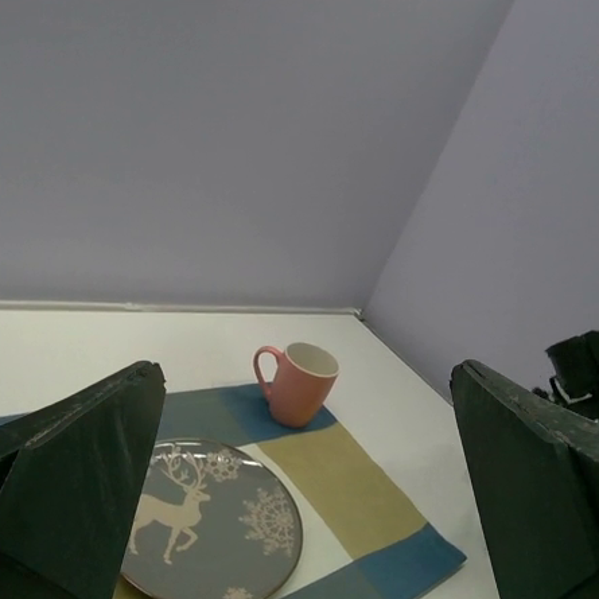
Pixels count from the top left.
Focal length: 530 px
Operator: I need to center on the grey plate at [214, 544]. Shift left or right?
Robot: left
Operator: How far in front of the tool tip does the grey plate at [214, 544] sit along the gripper's pointing direction, ignoring sideways offset? I need it in cm.
Robot: 6.7
